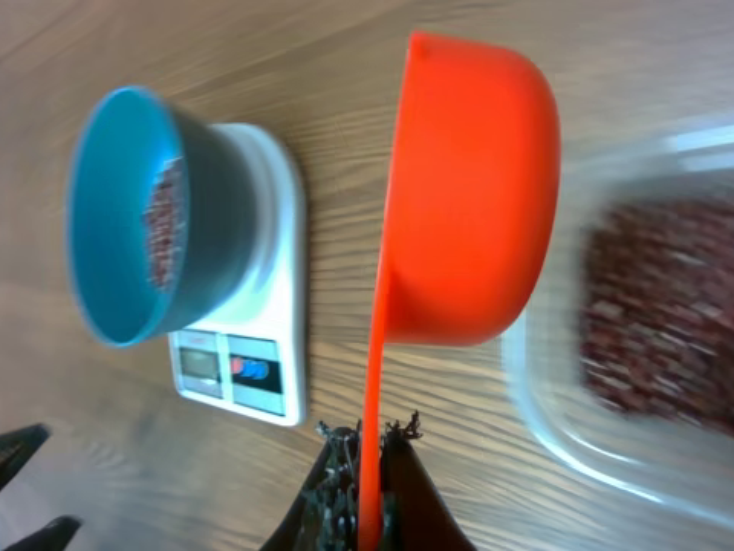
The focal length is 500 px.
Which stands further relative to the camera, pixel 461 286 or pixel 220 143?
pixel 220 143

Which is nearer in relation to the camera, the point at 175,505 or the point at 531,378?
the point at 531,378

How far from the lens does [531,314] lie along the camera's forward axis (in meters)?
0.25

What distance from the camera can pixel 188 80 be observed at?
464mm

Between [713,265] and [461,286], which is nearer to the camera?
[461,286]

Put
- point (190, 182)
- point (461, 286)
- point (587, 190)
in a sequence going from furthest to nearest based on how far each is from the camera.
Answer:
1. point (190, 182)
2. point (587, 190)
3. point (461, 286)

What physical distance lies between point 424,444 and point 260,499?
169 millimetres

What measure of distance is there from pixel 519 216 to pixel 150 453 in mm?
508

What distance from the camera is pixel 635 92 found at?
22.1cm

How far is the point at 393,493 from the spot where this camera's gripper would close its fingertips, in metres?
0.03

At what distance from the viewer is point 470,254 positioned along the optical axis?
0.10 metres

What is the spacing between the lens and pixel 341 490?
6.8 cm

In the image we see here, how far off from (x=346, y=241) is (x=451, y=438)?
141 millimetres

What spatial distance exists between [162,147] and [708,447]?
385mm

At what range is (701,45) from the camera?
20.5 cm

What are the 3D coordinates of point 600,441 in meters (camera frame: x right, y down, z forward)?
(0.110, 0.078, 0.230)

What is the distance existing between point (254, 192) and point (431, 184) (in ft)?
0.81

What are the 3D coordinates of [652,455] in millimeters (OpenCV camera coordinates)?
(126, 80, 215)

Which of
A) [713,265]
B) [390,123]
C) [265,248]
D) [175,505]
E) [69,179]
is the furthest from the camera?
[69,179]

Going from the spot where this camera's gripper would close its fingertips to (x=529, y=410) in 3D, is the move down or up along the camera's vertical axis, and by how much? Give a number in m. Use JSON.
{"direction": "down", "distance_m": 0.035}

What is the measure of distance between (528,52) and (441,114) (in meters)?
0.19

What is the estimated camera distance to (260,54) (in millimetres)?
395

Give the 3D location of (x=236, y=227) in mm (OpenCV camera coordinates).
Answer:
(-80, -30, 308)

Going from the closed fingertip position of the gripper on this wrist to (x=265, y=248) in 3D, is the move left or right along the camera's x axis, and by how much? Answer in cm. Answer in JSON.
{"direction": "left", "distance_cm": 7.0}

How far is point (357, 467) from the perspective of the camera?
0.07 metres

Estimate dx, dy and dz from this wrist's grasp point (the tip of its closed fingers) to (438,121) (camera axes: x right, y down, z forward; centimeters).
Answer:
(1.2, -6.5, 0.3)

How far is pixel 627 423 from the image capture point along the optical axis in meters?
0.22
